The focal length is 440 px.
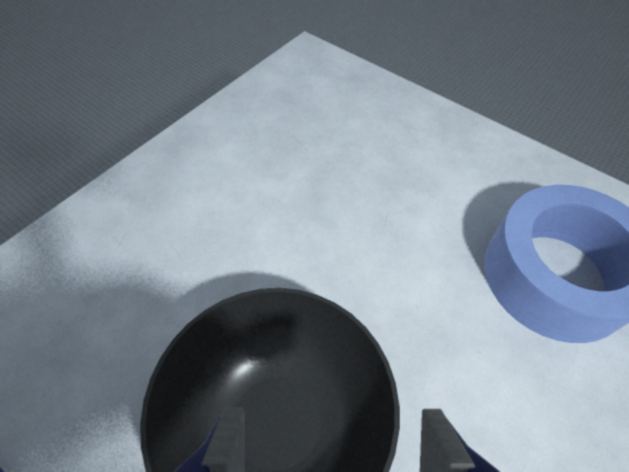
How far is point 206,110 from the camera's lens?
0.474 meters

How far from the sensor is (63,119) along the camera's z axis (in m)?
1.521

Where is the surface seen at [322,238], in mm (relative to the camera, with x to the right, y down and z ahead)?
(7, 2, 384)

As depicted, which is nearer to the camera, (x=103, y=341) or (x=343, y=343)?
(x=343, y=343)

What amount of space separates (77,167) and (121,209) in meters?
1.169

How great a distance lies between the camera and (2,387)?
0.313 metres

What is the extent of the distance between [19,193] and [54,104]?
0.400 m

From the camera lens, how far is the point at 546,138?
148.1 centimetres

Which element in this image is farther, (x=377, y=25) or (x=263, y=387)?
(x=377, y=25)

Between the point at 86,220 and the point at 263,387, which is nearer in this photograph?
the point at 263,387

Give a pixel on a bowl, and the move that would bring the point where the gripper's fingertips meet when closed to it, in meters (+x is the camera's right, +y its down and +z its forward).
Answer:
(281, 383), offset (-0.030, 0.031, 0.154)

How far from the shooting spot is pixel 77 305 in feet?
1.143

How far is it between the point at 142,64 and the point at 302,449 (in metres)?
1.737

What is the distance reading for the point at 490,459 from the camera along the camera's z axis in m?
0.289

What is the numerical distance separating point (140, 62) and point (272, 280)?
5.368ft

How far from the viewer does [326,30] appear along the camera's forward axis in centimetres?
181.8

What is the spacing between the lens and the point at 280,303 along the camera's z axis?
303 millimetres

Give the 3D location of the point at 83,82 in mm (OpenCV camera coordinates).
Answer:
(-852, -566, 1631)
